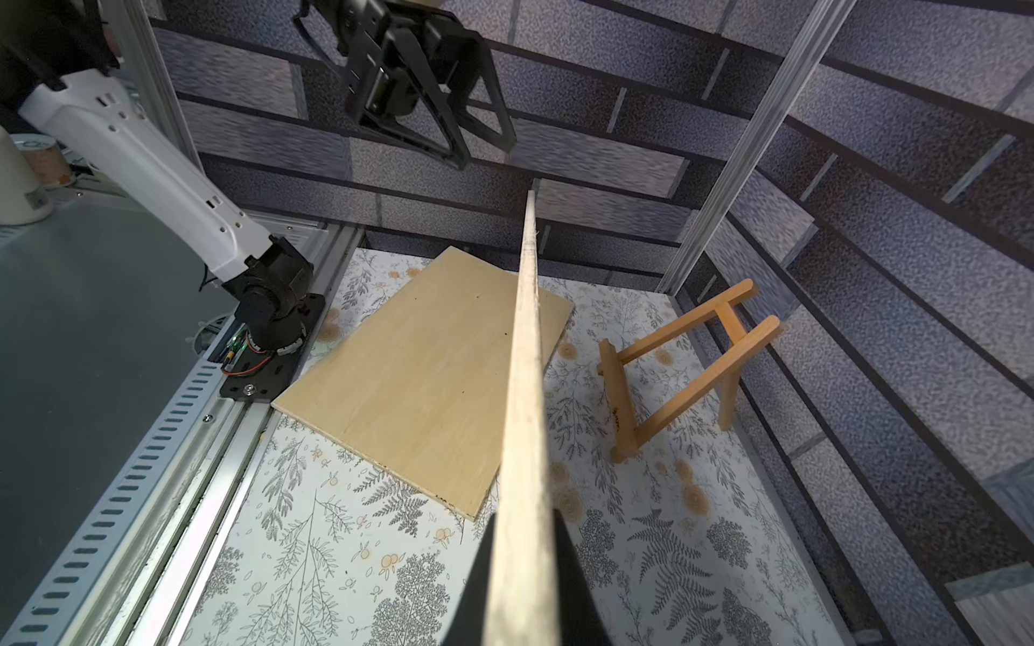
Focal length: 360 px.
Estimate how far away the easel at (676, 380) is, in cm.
45.0
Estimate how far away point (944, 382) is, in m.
0.41
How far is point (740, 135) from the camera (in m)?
0.70
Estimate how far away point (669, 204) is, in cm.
78.3
